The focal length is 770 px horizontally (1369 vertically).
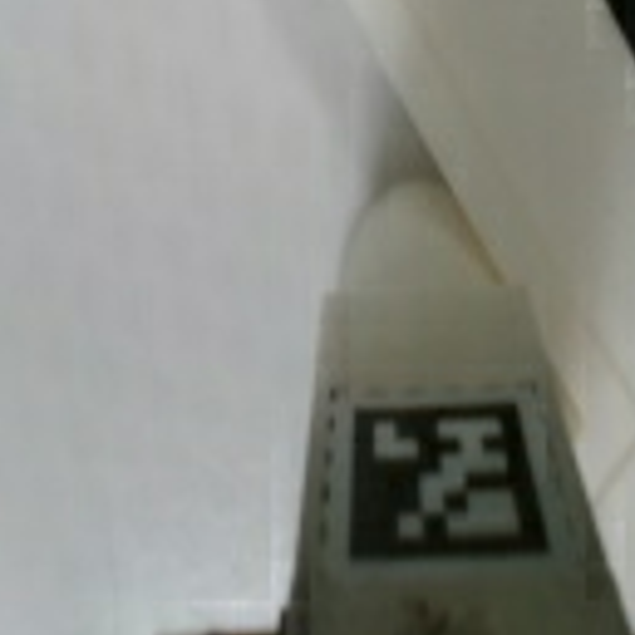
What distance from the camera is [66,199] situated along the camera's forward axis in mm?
155

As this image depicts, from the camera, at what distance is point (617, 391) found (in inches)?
4.87

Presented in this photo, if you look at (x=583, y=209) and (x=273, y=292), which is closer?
(x=583, y=209)

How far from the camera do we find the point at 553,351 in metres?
0.124

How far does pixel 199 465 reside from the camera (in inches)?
6.41

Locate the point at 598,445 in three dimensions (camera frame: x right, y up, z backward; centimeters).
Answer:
(4.7, -1.2, -12.6)

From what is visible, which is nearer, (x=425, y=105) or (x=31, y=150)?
(x=425, y=105)

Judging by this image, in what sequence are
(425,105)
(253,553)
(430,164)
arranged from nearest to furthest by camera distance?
(425,105) < (430,164) < (253,553)

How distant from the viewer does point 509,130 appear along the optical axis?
0.384 feet

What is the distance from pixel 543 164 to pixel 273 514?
0.073 meters

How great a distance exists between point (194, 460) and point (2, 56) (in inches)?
2.21

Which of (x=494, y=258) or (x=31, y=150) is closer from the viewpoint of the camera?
(x=494, y=258)

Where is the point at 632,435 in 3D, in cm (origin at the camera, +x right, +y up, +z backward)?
(5.2, -1.1, -12.5)

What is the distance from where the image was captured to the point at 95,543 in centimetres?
16.9

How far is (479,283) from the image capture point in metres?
0.127

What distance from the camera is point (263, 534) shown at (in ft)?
0.538

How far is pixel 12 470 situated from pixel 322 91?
79mm

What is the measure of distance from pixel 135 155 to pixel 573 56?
0.270ft

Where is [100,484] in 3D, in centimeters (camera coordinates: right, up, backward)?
(-4.4, -1.9, -16.6)

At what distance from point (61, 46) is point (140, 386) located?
0.040 m

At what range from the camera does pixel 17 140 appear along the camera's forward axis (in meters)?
0.154

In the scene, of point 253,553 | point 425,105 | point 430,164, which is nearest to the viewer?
point 425,105

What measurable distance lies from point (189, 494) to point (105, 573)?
0.84 inches
